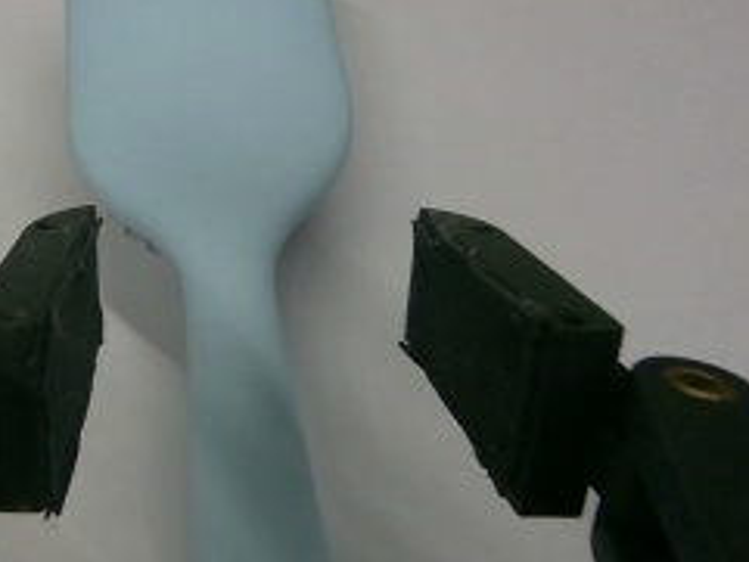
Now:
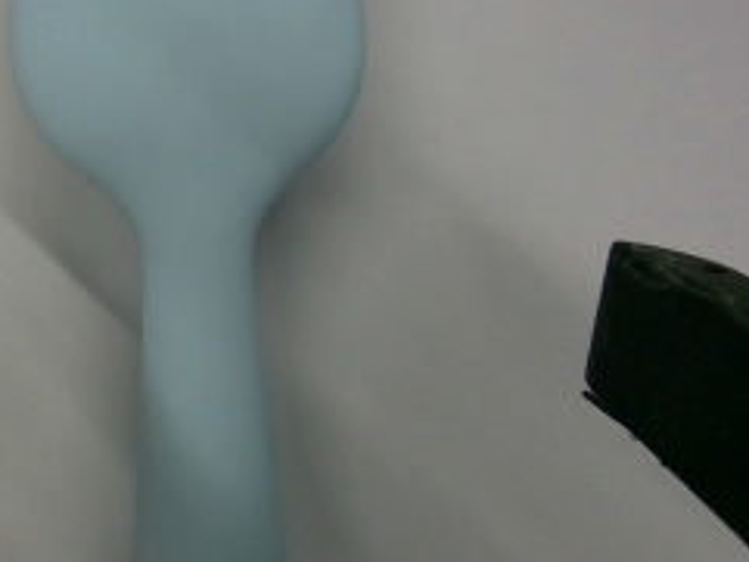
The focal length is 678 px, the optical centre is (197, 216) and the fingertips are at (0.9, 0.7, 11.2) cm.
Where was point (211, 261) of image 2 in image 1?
[240, 280]
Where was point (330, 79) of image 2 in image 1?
[326, 136]
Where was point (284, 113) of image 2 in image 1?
[290, 159]
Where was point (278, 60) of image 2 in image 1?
[280, 120]
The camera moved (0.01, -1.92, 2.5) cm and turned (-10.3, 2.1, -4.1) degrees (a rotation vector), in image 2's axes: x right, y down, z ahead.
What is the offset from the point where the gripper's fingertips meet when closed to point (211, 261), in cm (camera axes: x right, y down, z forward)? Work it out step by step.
In image 1: (240, 280)
Lens distortion: small
With the camera's turn undone = (240, 280) rotated by (10.3, -2.1, 4.1) degrees = (215, 160)
Shift in y = 160 - 261 = -101 px
Pixels from centre = 160 - 216 = -56 px
Depth = (focal length · move down - pixels from centre · move ahead) / shift = (678 · (-1.92) - (-56) · 2.5) / (-101) = (-1301.76 - (-140)) / (-101) = -1161.76 / (-101) = 11.5 cm
Right of the camera = (x - centre x) · depth / focal length = (211 - 197) · 11.5 / 678 = 0.2 cm
Down from the camera = (y - centre y) · depth / focal length = (261 - 216) · 11.5 / 678 = 0.8 cm
Offset = (right, down, depth) - fingertips = (0.2, 0.8, 11.5) - (0.9, 0.7, 11.2) = (-0.7, 0.1, 0.3) cm
Would the fingertips close on that exact spot? yes
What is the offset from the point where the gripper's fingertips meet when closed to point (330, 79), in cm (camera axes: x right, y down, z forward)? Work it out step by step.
In image 1: (326, 136)
Lens distortion: small
With the camera's turn undone = (326, 136) rotated by (10.3, -2.1, 4.1) degrees = (315, 18)
Shift in y = 18 - 79 = -61 px
Pixels from centre = 18 - 216 = -198 px
Depth = (focal length · move down - pixels from centre · move ahead) / shift = (678 · (-1.92) - (-198) · 2.5) / (-61) = (-1301.76 - (-495)) / (-61) = -806.76 / (-61) = 13.2 cm
Right of the camera = (x - centre x) · depth / focal length = (330 - 197) · 13.2 / 678 = 2.6 cm
Down from the camera = (y - centre y) · depth / focal length = (79 - 216) · 13.2 / 678 = -2.7 cm
Offset = (right, down, depth) - fingertips = (2.6, -2.7, 13.2) - (0.9, 0.7, 11.2) = (1.7, -3.4, 2.0) cm
Would the fingertips close on that exact spot? no
